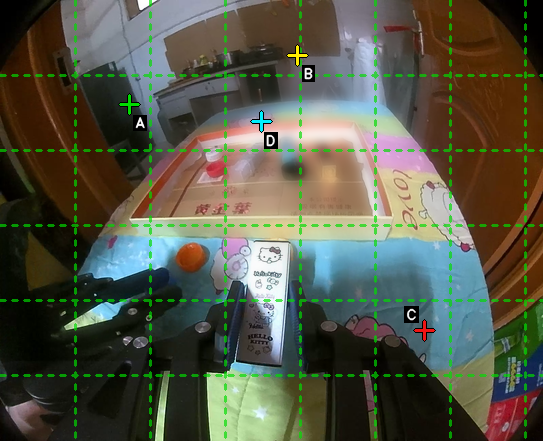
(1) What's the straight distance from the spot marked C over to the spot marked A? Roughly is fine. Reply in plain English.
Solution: The distance is about 124 in.
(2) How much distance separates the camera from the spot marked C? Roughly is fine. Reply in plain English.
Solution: Approximately 5 in.
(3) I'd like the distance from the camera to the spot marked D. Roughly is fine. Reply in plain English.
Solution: 17 in, roughly.
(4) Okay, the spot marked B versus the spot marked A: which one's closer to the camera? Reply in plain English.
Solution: The nearer one is the spot marked B.
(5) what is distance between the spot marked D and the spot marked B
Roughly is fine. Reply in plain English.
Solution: Roughly 65 in.
